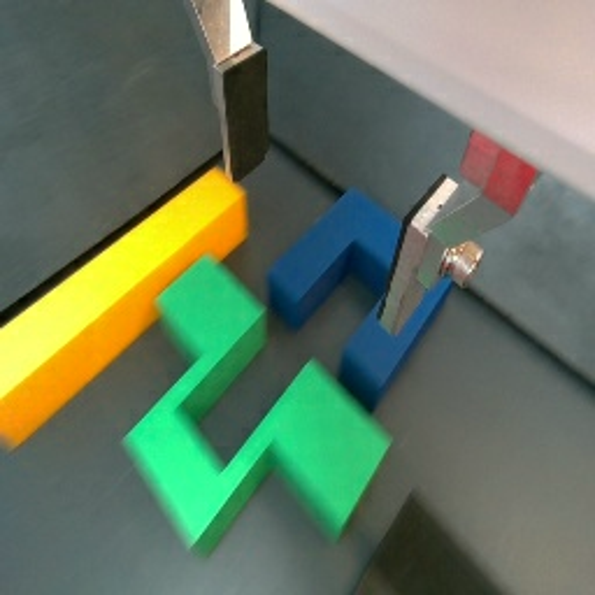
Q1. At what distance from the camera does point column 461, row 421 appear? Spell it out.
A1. twenty-four centimetres

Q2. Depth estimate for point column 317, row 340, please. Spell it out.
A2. twenty-seven centimetres

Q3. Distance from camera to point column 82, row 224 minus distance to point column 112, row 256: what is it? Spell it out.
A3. four centimetres

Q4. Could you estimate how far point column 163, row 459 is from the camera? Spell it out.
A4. twenty centimetres

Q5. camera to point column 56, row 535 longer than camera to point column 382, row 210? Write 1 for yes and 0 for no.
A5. 0

